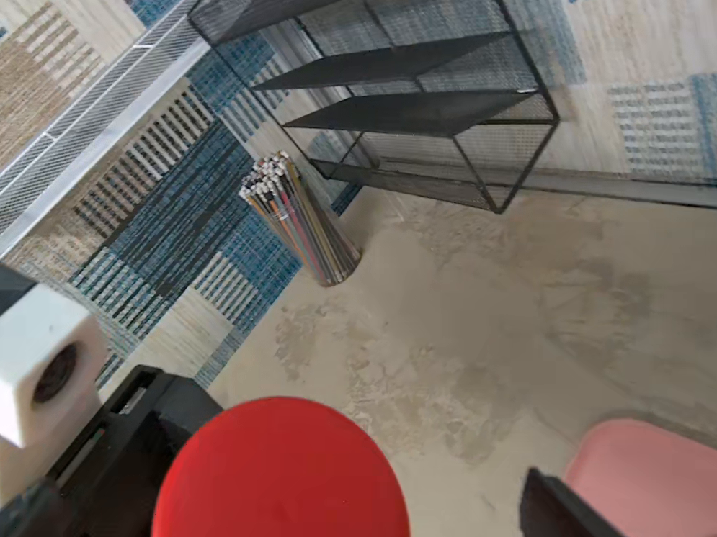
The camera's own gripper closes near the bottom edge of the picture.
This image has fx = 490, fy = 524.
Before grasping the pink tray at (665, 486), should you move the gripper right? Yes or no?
Yes.

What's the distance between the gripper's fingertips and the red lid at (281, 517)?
2.5 centimetres.

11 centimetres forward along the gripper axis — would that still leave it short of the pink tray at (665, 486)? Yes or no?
Yes.

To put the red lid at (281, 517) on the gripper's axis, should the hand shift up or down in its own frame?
Down.

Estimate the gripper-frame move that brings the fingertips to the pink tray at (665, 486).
Right by 25.5 centimetres; down by 20.8 centimetres; forward by 16.8 centimetres.

